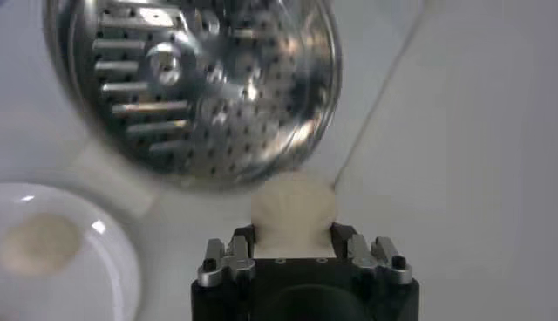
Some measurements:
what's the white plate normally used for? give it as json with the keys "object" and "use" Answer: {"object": "white plate", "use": "holding or serving food"}
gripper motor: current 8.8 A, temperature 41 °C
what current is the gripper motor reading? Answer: 8.8 A
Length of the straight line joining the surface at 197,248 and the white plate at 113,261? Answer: 125 millimeters
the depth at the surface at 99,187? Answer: 431 millimeters
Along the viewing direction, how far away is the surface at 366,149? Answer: 650 millimeters
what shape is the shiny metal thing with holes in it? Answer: it's round.
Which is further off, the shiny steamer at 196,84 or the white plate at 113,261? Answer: the white plate
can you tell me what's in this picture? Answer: a gripper is holding a pale, rounded object next to a shiny metal steamer with holes, and there's a white plate with another pale round thing on it off to the left.
